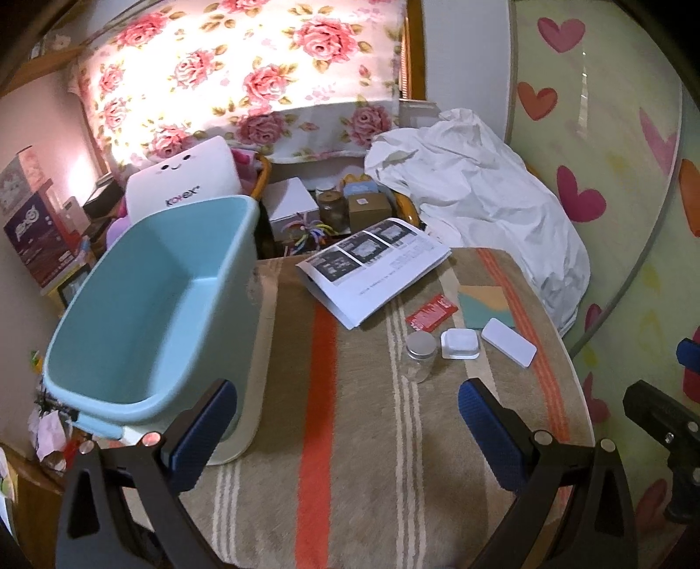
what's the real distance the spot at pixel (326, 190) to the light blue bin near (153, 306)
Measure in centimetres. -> 82.2 centimetres or so.
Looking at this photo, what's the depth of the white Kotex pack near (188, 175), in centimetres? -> About 62.9 centimetres from the camera.
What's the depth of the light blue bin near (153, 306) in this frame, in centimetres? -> It's about 38.9 centimetres away.
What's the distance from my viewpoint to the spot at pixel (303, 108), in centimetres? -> The depth is 77.5 centimetres.
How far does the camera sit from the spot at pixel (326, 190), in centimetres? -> It's 101.8 centimetres away.
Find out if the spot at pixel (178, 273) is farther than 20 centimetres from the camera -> Yes
